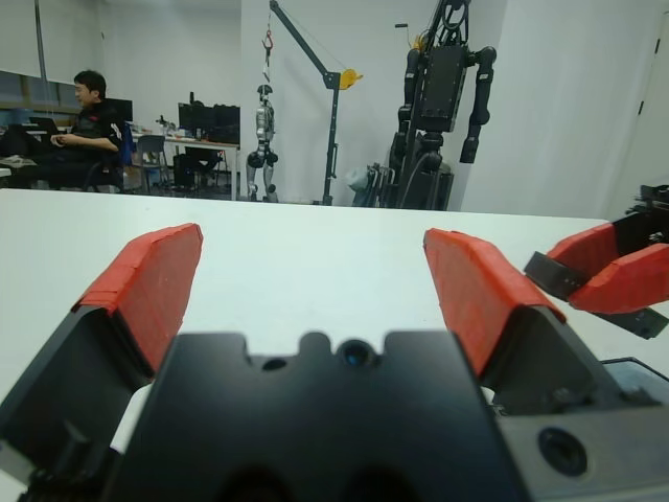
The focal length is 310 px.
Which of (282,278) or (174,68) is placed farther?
(174,68)

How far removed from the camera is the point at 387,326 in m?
0.27

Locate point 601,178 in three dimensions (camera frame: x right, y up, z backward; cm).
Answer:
(204.0, 61.3, -220.9)

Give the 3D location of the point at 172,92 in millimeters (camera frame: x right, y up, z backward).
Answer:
(-1612, 1933, -3535)

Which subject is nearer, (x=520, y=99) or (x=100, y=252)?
(x=100, y=252)

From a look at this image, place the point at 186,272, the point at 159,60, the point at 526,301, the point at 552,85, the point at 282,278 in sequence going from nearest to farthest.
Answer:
the point at 526,301 → the point at 186,272 → the point at 282,278 → the point at 552,85 → the point at 159,60

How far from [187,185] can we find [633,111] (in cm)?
377.0

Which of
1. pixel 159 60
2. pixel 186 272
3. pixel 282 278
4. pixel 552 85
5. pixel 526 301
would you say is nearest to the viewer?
pixel 526 301

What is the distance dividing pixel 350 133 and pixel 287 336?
2.78 meters

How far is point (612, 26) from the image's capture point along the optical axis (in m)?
1.88

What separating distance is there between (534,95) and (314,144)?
1645mm

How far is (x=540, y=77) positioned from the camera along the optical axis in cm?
202.7

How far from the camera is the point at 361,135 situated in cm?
273.3

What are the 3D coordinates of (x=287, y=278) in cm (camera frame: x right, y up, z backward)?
(-3.0, -1.6, -34.0)

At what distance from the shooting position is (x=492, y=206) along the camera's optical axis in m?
2.34

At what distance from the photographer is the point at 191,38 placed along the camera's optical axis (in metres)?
3.37

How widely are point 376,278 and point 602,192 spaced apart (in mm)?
2796

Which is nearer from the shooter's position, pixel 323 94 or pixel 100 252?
pixel 100 252

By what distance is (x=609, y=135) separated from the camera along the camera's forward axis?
2.11 meters

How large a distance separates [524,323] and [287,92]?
297.8 centimetres

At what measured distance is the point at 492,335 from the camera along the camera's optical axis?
0.08m

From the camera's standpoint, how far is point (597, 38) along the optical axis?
6.287 ft

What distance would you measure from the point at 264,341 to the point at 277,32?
296.4 cm
